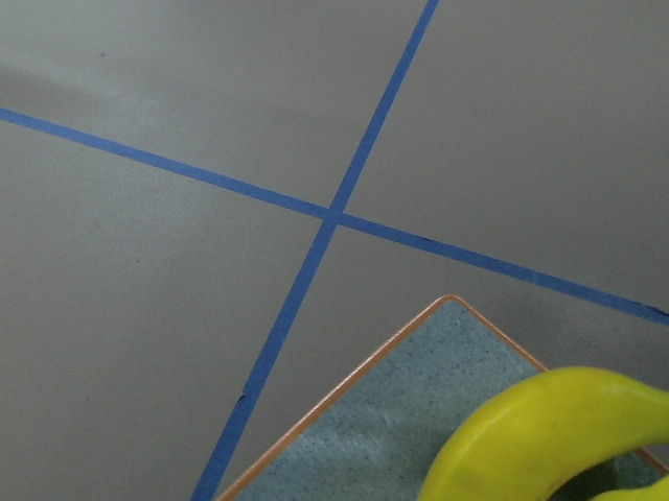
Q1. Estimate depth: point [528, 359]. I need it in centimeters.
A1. about 22 cm

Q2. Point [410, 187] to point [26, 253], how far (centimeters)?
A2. about 26 cm

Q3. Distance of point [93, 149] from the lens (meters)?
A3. about 0.36 m

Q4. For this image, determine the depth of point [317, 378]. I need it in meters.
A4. about 0.28 m

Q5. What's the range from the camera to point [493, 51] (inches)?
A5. about 17 in

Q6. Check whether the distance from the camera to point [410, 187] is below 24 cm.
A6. no

